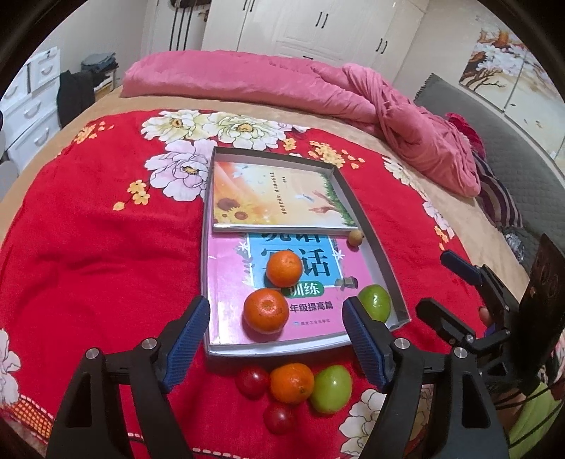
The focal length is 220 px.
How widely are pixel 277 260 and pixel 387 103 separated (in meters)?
0.76

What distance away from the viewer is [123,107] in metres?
0.41

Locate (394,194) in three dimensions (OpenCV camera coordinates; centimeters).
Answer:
(25.4, -10.4, 41.8)

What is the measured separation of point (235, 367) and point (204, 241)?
128 mm

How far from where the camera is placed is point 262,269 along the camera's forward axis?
9.45 inches

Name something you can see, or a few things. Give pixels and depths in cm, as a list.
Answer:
- green fruit (376, 301): 21.1 cm
- shallow grey tray (380, 247): 27.8 cm
- rumpled pink quilt (317, 92): 60.4 cm
- small brown fruit (356, 237): 29.2 cm

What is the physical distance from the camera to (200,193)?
287mm

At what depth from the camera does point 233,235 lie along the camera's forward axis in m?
0.26

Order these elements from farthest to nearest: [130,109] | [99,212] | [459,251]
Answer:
1. [130,109]
2. [459,251]
3. [99,212]

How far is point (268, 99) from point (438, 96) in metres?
1.87

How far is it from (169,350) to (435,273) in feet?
1.37

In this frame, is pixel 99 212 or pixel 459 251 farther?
pixel 459 251

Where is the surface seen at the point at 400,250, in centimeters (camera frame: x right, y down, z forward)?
(20.7, 1.5, 32.7)

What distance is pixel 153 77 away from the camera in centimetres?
45.1

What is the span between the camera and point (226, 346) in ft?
0.56

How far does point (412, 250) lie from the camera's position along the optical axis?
33.7 cm

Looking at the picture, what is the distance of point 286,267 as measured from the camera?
8.54 inches

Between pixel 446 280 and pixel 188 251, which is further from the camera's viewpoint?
pixel 446 280
